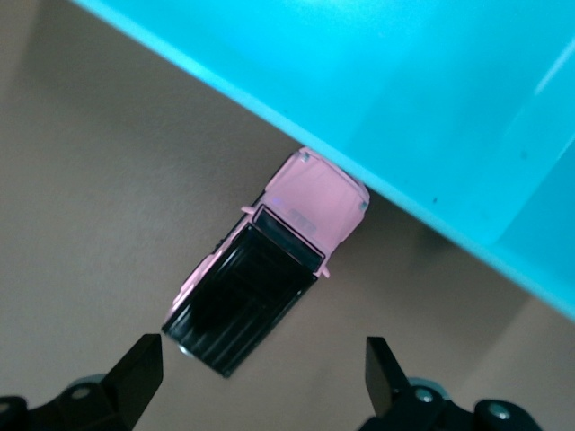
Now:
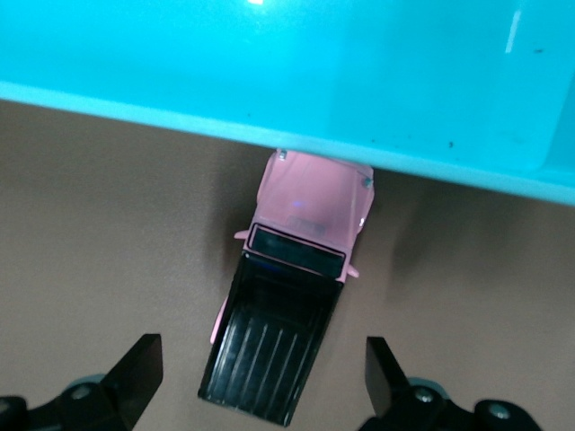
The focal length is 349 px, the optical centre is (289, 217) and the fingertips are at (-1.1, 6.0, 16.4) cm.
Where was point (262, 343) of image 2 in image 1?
[232, 303]
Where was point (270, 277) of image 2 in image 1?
[263, 252]
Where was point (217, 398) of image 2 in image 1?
[177, 337]
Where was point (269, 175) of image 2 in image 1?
[287, 169]
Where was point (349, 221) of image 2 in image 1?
[337, 230]
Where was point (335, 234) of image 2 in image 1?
[322, 237]
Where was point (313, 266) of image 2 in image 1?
[297, 256]
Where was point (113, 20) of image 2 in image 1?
out of view
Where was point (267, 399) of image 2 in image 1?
[219, 350]
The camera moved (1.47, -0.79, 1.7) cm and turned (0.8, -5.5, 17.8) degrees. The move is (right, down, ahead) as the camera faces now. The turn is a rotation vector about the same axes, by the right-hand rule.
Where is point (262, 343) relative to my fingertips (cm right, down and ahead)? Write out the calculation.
In image 1: (232, 303)
Lens distortion: small
Without the rotation = (232, 303) rotated by (-0.8, 5.5, -17.8) degrees = (295, 316)
Shift in x = 295 - 262 = 33 px
Pixels from centre = 295 - 289 = 6 px
Depth = (focal length * move right - pixels from centre * move ahead) / shift = (349 * 1.47 - 6 * 1.7) / 33 = (513.03 - 10.2) / 33 = 502.83 / 33 = 15.2 cm
Right of the camera = (x - centre x) * depth / focal length = (262 - 289) * 15.2 / 349 = -1.2 cm
Down from the camera = (y - centre y) * depth / focal length = (343 - 217) * 15.2 / 349 = 5.5 cm
From the fingertips = (right, down, depth) - fingertips = (-1.2, 5.5, 15.2) - (-1.1, 6.0, 16.4) = (-0.1, -0.5, -1.2) cm
Is that point where the fingertips would close? yes
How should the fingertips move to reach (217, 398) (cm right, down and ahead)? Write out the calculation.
In image 1: (177, 337)
Lens distortion: small
Without the rotation = (177, 337) rotated by (-0.8, 5.5, -17.8) degrees = (254, 363)
Shift in x = 254 - 217 = 37 px
Pixels from centre = 254 - 289 = -35 px
Depth = (focal length * move right - pixels from centre * move ahead) / shift = (349 * 1.47 - (-35) * 1.7) / 37 = (513.03 - (-59.5)) / 37 = 572.53 / 37 = 15.5 cm
Right of the camera = (x - centre x) * depth / focal length = (217 - 289) * 15.5 / 349 = -3.2 cm
Down from the camera = (y - centre y) * depth / focal length = (398 - 217) * 15.5 / 349 = 8.0 cm
From the fingertips = (right, down, depth) - fingertips = (-3.2, 8.0, 15.5) - (-1.1, 6.0, 16.4) = (-2.1, 2.0, -0.9) cm
Is that point where the fingertips would close? no
